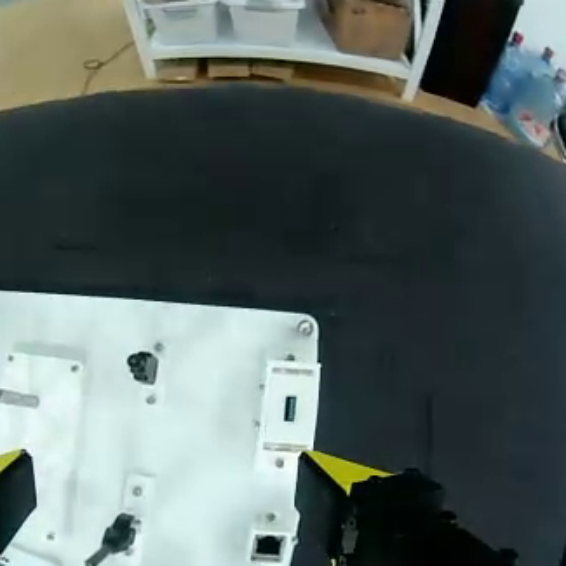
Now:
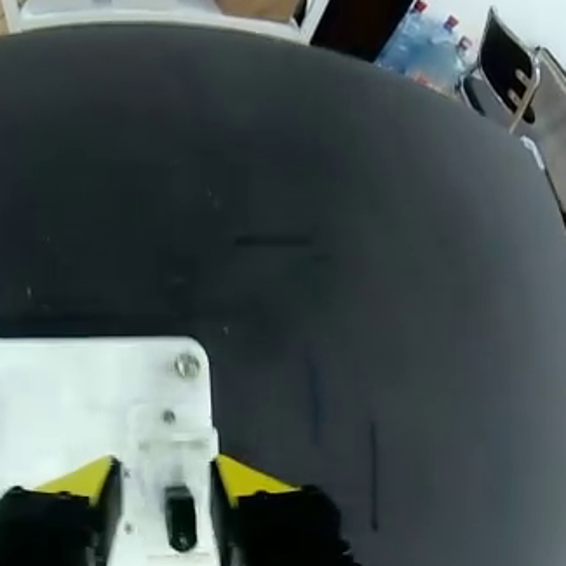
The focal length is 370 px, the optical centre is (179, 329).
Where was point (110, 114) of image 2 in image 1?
[256, 159]
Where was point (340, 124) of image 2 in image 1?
[422, 172]
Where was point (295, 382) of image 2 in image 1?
[373, 353]
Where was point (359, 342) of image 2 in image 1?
[422, 332]
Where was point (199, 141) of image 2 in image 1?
[318, 184]
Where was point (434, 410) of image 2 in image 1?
[480, 394]
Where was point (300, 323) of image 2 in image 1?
[380, 313]
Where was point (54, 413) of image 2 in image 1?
[212, 351]
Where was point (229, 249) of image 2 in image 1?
[335, 260]
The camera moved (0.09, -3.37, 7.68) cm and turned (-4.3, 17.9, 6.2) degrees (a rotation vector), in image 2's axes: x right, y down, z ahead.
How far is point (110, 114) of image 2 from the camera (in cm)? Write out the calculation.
Same point in image 1: (256, 159)
Lens distortion: too large to triangulate
Estimated depth ≈ 16.9 cm
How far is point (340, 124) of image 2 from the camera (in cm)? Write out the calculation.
Same point in image 1: (422, 172)
Lens distortion: too large to triangulate
Estimated depth ≈ 18.9 cm
